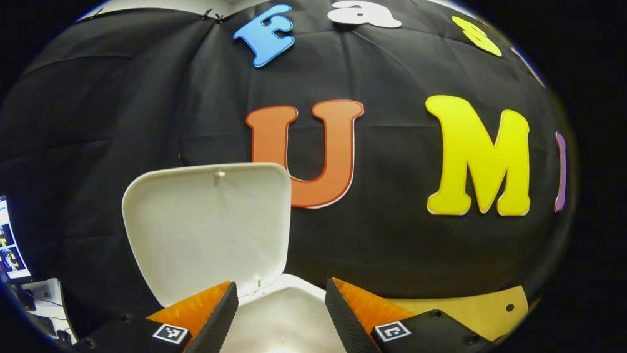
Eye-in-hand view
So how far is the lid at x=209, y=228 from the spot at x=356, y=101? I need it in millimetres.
430
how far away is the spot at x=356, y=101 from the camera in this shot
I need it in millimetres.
439
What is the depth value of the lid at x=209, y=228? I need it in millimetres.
158
